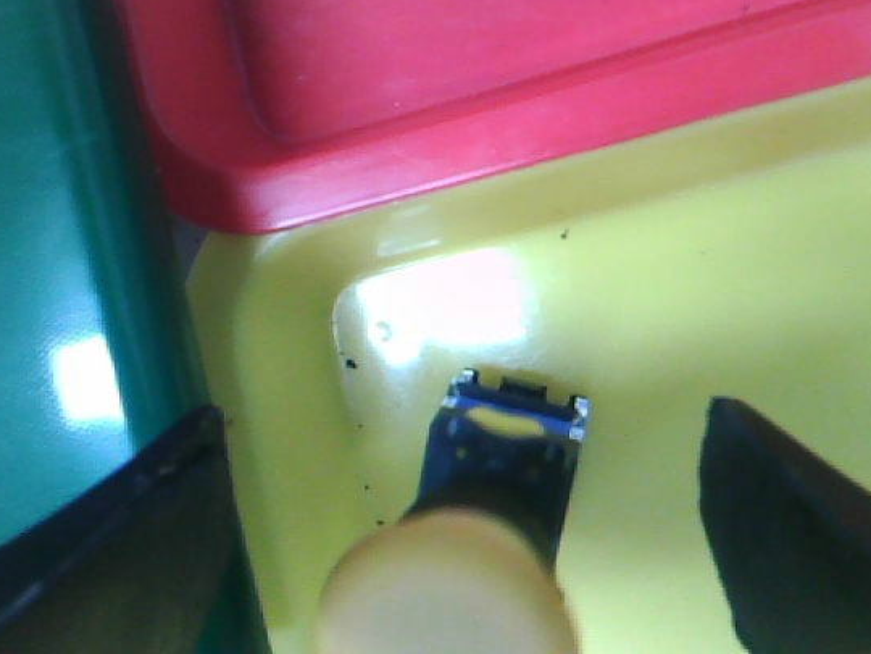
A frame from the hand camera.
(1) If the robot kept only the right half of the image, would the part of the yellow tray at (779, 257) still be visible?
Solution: Yes.
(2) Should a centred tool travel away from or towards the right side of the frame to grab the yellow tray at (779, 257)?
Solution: Towards.
